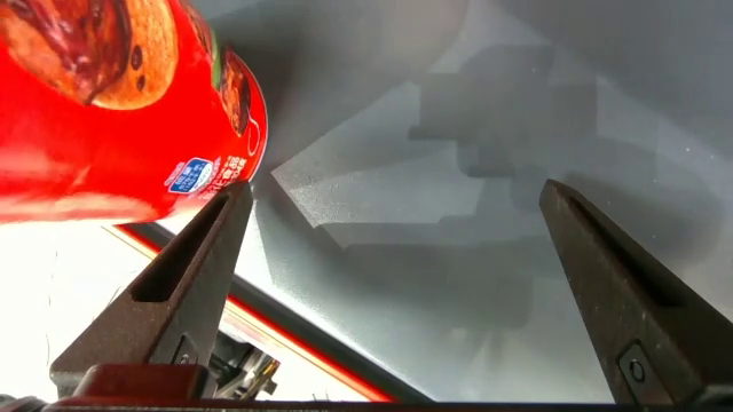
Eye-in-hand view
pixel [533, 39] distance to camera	138 millimetres
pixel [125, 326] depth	70 millimetres
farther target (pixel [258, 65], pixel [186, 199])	pixel [258, 65]
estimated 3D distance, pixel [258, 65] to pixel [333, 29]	33 millimetres
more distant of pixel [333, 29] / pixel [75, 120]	pixel [333, 29]
